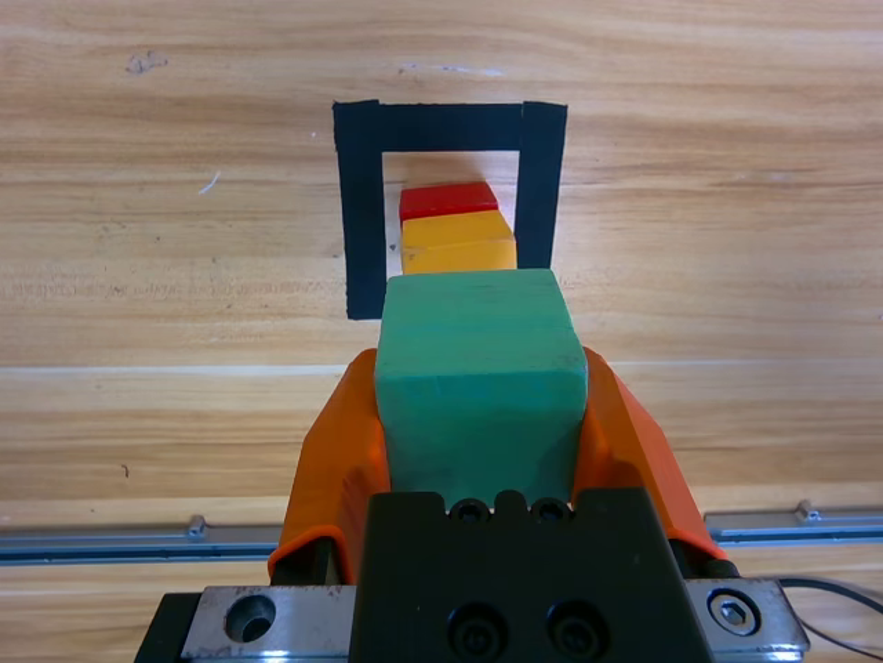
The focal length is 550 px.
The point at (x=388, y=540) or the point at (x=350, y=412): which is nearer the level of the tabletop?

The point at (x=350, y=412)

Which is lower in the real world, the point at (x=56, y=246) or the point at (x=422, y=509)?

The point at (x=56, y=246)

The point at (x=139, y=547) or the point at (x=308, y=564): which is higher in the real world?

The point at (x=308, y=564)

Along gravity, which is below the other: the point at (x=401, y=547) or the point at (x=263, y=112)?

The point at (x=263, y=112)

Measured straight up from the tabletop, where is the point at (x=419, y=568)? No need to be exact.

21 centimeters

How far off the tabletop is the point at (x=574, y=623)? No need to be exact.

22 centimeters

